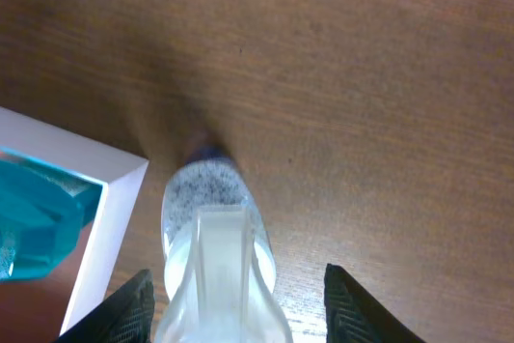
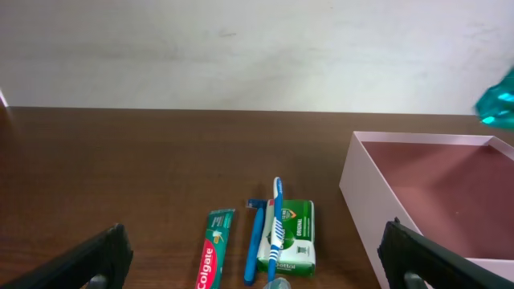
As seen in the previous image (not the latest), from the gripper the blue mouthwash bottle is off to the left.
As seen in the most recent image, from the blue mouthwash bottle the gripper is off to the left.
